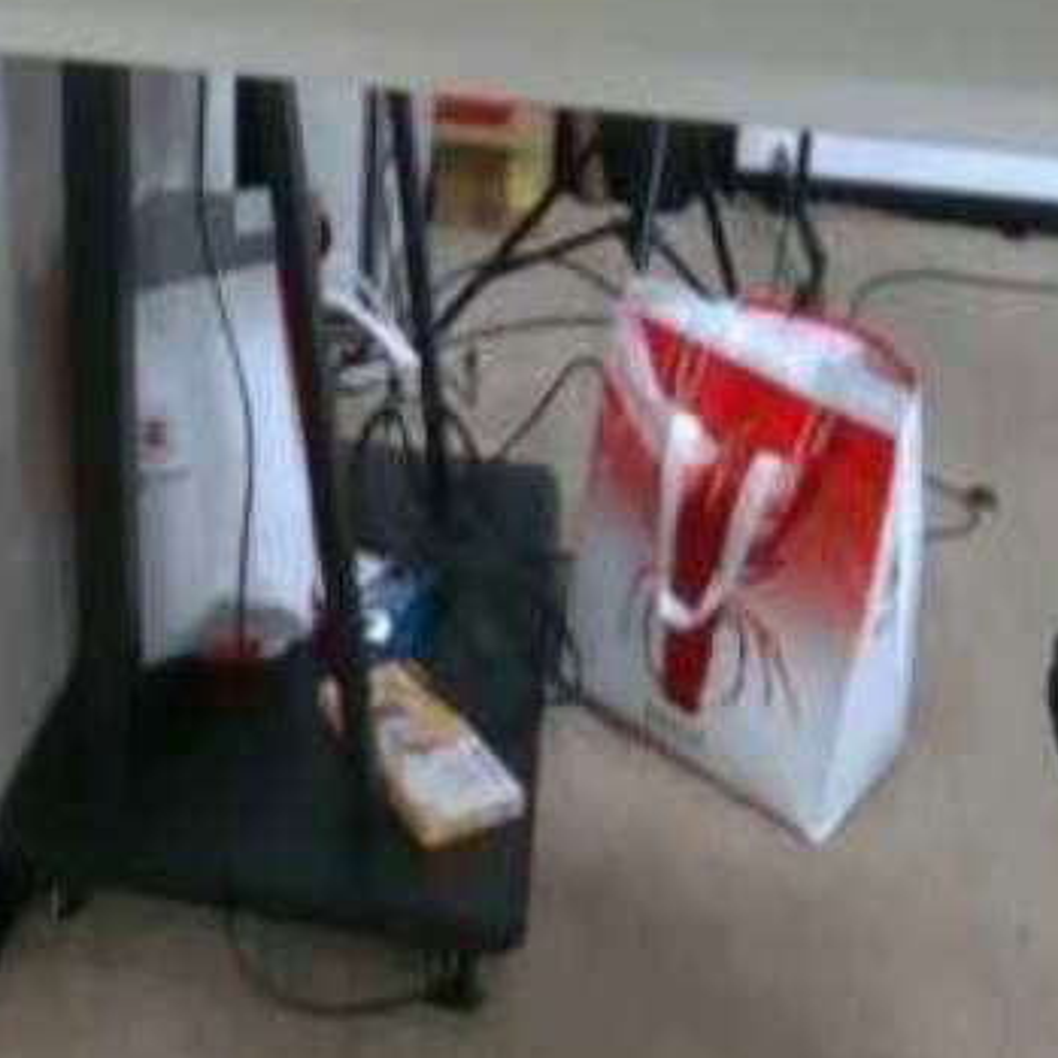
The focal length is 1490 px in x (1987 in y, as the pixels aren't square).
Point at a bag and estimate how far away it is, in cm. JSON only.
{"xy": [741, 604], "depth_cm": 135.0}
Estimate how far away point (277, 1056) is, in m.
1.12
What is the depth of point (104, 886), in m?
1.16
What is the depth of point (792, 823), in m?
1.34
